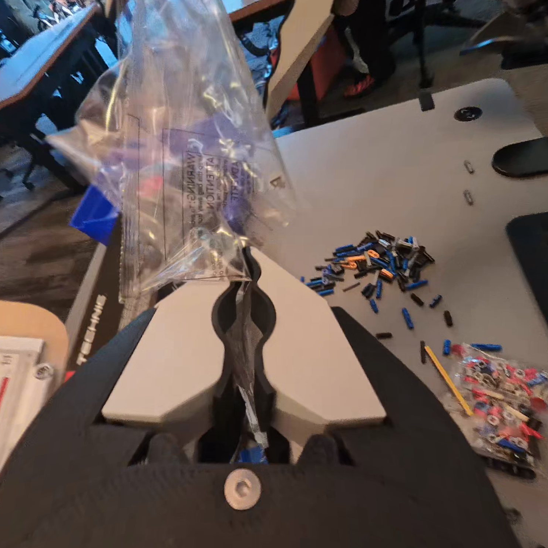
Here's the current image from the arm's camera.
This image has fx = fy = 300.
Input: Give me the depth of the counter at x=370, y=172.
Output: 49 centimetres.
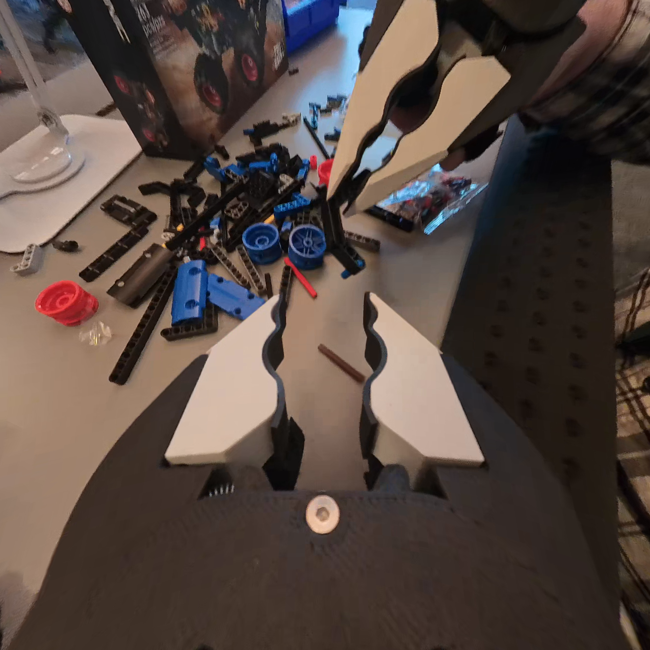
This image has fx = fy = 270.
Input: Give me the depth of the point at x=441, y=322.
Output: 21 centimetres.
